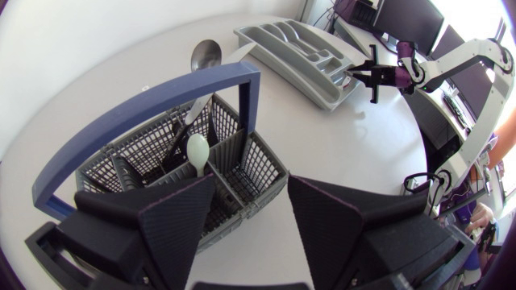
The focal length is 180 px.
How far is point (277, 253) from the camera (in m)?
0.23
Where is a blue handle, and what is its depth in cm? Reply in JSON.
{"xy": [153, 109], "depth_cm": 9.3}
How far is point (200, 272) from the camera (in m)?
0.20
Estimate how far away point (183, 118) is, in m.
0.22
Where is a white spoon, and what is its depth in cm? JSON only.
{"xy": [197, 149], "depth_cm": 17.1}
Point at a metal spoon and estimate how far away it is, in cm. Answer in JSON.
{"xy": [205, 55], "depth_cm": 20.3}
